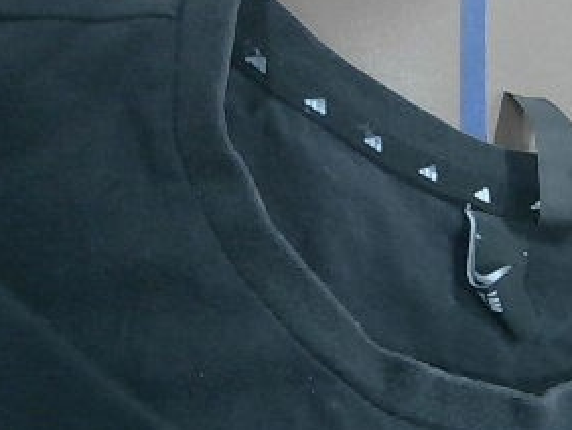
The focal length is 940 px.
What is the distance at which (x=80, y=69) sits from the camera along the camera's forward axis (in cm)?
24.9

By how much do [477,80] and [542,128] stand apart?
2.8 cm

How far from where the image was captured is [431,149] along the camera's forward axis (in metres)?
0.287

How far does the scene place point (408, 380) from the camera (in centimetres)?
25.5

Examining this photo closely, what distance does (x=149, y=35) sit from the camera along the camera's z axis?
25.4 centimetres

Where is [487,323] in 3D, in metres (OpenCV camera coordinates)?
(0.060, 0.032, 0.276)

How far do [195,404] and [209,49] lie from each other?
92 millimetres

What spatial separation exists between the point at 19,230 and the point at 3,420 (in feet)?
0.149

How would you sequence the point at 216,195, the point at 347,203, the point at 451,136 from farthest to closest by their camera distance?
the point at 451,136
the point at 347,203
the point at 216,195

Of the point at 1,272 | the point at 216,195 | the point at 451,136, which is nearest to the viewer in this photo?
the point at 1,272

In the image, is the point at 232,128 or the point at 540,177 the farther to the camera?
the point at 540,177

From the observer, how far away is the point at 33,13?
24.9 centimetres

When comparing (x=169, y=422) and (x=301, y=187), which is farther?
(x=301, y=187)

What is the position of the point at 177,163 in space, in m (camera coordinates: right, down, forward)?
(-0.028, -0.013, 0.248)

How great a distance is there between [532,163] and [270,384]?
11.6cm

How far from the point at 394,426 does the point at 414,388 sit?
0.012 metres

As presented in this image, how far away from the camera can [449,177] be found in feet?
0.943

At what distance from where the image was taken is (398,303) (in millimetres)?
267

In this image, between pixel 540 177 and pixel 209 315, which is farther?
pixel 540 177

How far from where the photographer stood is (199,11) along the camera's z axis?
0.844 feet

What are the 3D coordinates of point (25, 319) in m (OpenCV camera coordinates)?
(-0.058, 0.023, 0.220)

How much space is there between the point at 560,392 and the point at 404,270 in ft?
0.197

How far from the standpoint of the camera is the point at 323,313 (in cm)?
25.1
